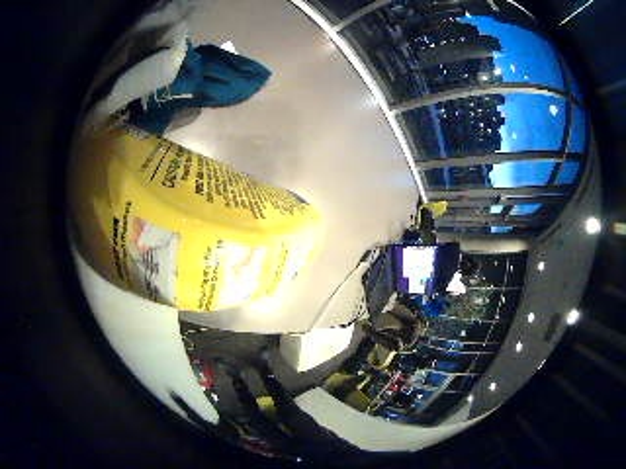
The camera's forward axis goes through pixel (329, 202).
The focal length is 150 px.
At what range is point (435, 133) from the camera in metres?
2.18

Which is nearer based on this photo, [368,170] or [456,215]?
[368,170]

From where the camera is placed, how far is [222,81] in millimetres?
188

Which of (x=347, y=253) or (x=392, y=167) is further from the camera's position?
(x=392, y=167)

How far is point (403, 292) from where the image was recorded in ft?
2.39

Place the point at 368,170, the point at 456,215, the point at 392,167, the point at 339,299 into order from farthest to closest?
1. the point at 456,215
2. the point at 392,167
3. the point at 368,170
4. the point at 339,299

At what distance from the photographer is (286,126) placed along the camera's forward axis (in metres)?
0.32

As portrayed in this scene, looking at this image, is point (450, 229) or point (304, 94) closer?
point (304, 94)

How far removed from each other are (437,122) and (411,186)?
1941 millimetres

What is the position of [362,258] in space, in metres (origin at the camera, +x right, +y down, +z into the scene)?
(0.114, 0.236, 0.525)

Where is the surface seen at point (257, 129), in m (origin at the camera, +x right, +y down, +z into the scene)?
(-0.157, -0.138, 0.270)

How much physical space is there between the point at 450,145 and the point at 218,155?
3.16 m

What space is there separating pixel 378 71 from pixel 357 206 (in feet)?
7.36

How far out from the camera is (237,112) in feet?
0.78

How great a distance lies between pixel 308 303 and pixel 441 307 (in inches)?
115.28

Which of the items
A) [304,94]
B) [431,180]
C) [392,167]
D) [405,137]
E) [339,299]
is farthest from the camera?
[431,180]

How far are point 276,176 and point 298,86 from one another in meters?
0.26

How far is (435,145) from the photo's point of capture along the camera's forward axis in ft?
7.58

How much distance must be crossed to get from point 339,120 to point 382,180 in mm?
353

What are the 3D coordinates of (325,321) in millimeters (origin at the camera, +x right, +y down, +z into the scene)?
(-23, 401, 381)

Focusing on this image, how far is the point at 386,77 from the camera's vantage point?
6.009 ft

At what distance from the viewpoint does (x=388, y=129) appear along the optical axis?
2.556 feet

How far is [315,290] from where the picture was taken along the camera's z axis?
1.191 feet
